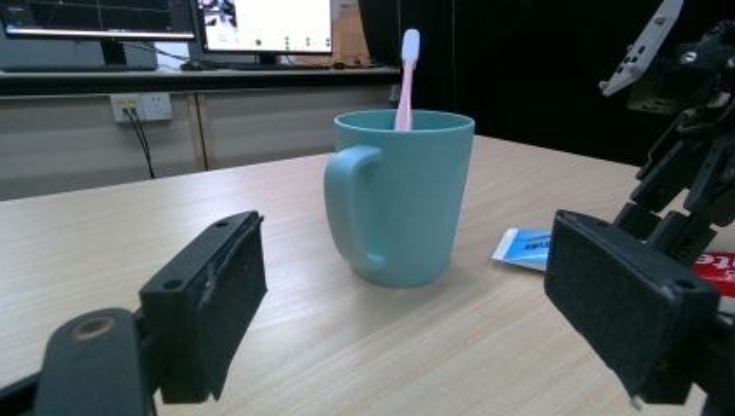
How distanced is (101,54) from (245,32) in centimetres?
57.7

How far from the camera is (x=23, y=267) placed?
26.0 centimetres

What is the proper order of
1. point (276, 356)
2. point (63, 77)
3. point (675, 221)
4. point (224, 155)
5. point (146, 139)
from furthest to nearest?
point (224, 155), point (146, 139), point (63, 77), point (675, 221), point (276, 356)

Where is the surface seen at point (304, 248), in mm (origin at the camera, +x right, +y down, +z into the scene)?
(-49, 31, 288)

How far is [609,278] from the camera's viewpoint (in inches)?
2.95

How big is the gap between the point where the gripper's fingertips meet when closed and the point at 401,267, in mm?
121

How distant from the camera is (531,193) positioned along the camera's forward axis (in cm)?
40.9

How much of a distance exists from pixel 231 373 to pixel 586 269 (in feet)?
0.519

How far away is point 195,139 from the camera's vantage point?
1371 mm

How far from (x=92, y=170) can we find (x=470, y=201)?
1.291m

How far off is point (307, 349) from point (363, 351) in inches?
1.10

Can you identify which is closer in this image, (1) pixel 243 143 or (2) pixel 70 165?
(2) pixel 70 165

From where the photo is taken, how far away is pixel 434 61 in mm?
1395

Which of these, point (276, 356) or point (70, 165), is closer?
point (276, 356)

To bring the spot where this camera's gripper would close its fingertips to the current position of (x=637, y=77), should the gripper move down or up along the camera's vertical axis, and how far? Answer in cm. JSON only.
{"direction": "up", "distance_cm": 8.5}

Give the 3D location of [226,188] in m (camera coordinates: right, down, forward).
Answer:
(-0.159, -0.023, 0.422)

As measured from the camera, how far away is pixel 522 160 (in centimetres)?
53.8

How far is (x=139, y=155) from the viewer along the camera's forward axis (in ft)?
4.150

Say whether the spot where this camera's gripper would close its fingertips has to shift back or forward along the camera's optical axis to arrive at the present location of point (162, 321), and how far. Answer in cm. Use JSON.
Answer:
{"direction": "back", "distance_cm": 5.4}

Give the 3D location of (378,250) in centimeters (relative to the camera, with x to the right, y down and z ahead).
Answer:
(0.6, 2.5, 22.7)

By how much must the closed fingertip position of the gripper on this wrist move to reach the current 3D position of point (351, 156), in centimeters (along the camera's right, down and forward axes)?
(-1.8, -3.3, 7.4)

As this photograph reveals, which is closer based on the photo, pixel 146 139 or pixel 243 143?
pixel 146 139

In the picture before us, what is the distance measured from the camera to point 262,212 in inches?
14.06

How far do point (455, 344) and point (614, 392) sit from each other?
71 millimetres

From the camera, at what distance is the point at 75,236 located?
30.5 cm

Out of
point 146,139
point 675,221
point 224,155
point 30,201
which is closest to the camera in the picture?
point 675,221

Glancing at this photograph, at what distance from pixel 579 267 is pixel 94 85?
1.197m
